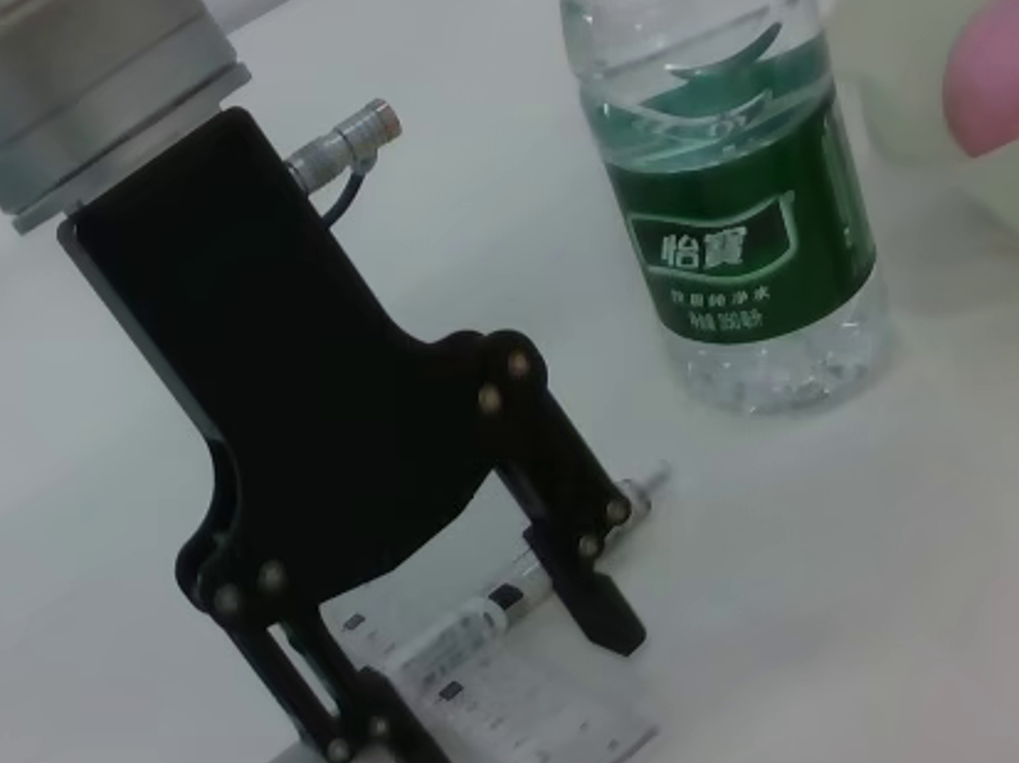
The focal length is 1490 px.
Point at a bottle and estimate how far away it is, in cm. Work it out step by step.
Pixel: (687, 3)
Endpoints: (596, 133), (830, 62)
Size in the image = √((830 - 596)² + (133 - 62)²) = 245 px
True size ≈ 5.8 cm
Depth = focal length × true size / size in the image = 1490 × 5.8 / 245 = 35.3 cm
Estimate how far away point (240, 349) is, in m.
0.277
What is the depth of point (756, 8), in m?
0.345
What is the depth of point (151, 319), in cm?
27.0
